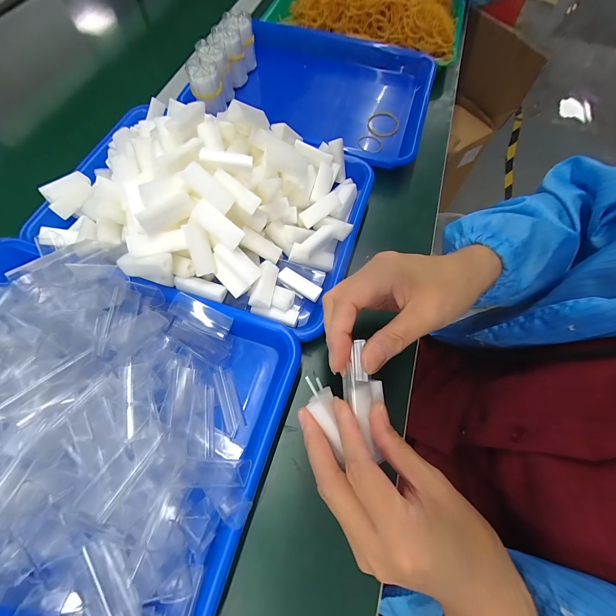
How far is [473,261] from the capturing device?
0.708 feet

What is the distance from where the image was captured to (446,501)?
0.576 feet

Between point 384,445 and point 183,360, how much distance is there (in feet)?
0.572

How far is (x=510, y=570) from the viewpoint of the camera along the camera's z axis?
0.562 feet

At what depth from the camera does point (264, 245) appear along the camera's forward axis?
289mm

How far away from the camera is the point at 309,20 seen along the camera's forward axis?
49.9 centimetres

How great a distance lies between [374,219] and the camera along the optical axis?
0.355m

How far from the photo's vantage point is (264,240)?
29.1 centimetres

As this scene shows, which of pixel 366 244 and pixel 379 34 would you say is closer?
pixel 366 244

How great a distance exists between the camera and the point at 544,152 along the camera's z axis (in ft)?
4.428

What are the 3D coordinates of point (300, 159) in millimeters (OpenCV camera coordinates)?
(-8, -156, 303)

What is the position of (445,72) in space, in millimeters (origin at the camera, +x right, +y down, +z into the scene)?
(222, -380, 463)

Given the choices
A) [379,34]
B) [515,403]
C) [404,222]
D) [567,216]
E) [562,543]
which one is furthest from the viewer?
[379,34]

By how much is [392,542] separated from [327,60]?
613 mm

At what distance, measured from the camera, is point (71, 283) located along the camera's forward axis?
0.813 feet

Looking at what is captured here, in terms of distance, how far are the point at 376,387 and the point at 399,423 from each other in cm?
7.2

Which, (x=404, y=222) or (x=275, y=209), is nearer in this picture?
(x=275, y=209)

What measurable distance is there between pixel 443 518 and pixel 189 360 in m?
0.214

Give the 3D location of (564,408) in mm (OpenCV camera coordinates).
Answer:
(185, 72, 206)

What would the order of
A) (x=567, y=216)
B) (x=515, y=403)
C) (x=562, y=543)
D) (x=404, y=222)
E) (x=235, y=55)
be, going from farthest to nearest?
(x=235, y=55) > (x=404, y=222) > (x=567, y=216) > (x=515, y=403) > (x=562, y=543)

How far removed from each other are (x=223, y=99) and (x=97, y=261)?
0.294m

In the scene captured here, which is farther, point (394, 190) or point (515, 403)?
point (394, 190)

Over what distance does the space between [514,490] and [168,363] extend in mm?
285
